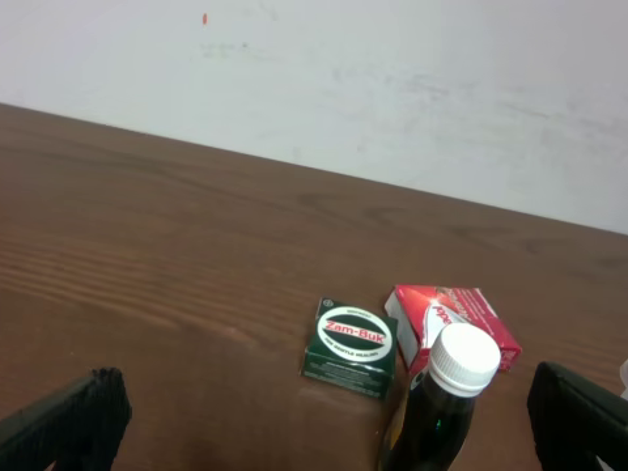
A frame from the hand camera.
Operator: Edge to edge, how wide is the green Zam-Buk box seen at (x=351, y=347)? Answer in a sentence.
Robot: My estimate is 2.3 inches.
